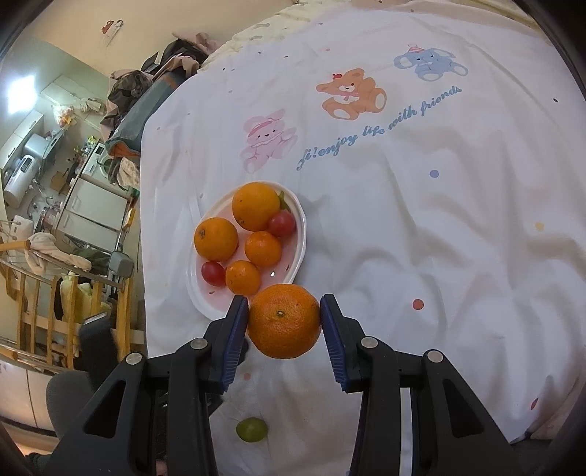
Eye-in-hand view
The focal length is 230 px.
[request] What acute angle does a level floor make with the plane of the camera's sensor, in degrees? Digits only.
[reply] 37
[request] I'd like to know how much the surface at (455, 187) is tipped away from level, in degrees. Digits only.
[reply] 0
